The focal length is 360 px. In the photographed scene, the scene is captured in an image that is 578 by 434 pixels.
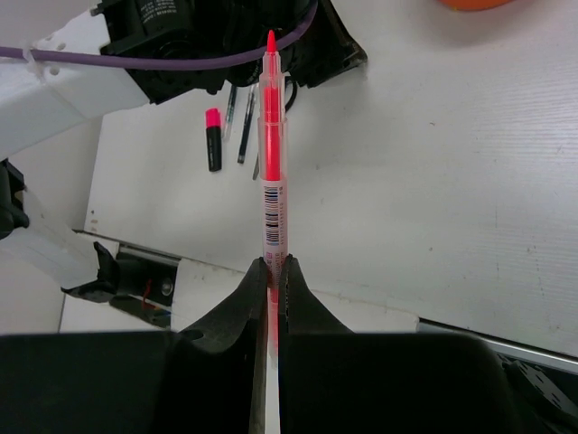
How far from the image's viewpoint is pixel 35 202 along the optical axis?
40.5 cm

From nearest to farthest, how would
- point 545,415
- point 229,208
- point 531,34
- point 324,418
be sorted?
1. point 324,418
2. point 545,415
3. point 531,34
4. point 229,208

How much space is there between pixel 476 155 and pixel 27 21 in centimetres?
90.8

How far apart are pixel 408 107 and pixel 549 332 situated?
0.882 ft

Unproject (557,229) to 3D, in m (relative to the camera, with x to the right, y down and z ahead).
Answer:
(0.243, 0.009, 0.321)

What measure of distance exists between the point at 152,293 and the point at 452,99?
0.57 metres

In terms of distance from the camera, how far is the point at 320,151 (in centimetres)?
47.7

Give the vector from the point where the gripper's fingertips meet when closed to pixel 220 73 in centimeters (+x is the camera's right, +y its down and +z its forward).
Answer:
(-5.1, -13.7, 13.8)

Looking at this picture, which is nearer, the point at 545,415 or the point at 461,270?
the point at 545,415

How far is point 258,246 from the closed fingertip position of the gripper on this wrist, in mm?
374

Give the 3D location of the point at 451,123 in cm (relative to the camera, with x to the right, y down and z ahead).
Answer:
(17.4, -10.4, 38.4)

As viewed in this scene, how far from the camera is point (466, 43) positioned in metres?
0.38

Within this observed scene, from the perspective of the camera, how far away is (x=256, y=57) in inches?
11.33

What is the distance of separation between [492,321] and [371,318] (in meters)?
0.12

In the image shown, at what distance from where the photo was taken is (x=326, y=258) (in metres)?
0.46

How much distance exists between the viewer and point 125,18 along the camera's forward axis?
0.27 meters

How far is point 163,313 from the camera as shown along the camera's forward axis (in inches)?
24.85

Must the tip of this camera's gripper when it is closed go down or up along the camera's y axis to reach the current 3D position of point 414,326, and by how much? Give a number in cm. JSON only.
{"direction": "down", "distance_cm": 9.6}

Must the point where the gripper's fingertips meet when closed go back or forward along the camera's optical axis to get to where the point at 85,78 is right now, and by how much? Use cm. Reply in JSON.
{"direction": "forward", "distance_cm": 10.7}

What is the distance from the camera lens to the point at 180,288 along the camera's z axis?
1.983 ft

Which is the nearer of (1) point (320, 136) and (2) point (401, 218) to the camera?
(2) point (401, 218)

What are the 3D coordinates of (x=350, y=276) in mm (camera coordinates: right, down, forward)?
(73, 69, 432)

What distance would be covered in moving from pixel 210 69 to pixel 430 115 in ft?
0.82

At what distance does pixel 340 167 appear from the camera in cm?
45.8

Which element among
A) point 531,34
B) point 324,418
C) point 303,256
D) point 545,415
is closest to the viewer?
point 324,418

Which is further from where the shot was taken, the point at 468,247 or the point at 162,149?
the point at 162,149

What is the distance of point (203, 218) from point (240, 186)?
93 millimetres
